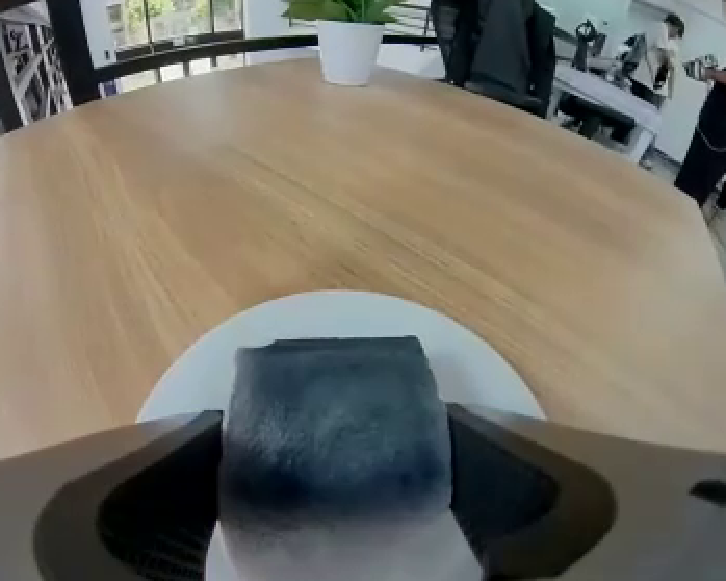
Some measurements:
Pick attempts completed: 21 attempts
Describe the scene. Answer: A gripper holds a dark, blocky object above a white round plate on a wood-grain table. A potted green plant stands at the far side of the table. Behind it are a window, a desk and people in a bright room.
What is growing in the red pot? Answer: The pot is actually white, and it holds a green leafy plant.
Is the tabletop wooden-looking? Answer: Yes, it has wood grain.
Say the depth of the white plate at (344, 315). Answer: 138 millimeters
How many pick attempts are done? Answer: 21 pick attempts have been completed.
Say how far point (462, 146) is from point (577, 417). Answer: 279 millimeters
